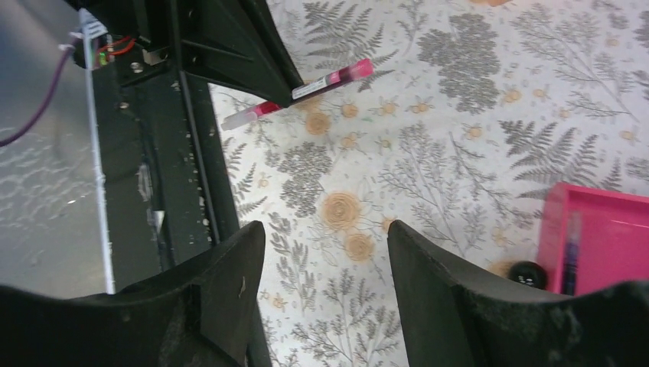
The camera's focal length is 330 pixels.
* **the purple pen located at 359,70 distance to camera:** 0.19 metres
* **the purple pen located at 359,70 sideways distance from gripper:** Right: 0.02 metres
